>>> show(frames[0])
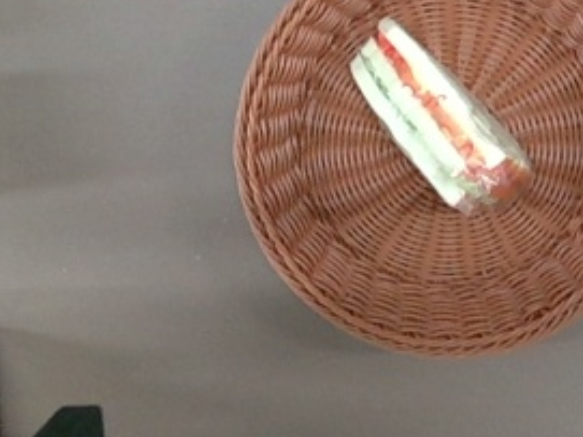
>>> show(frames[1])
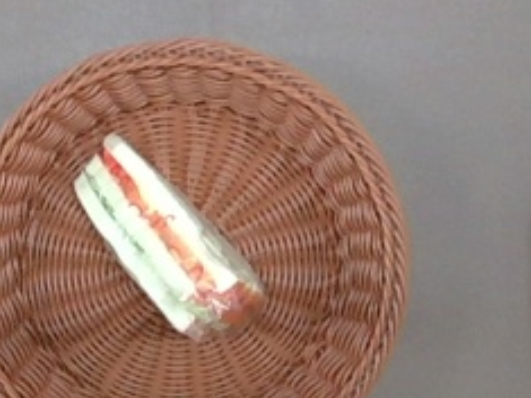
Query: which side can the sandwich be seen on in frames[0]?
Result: right
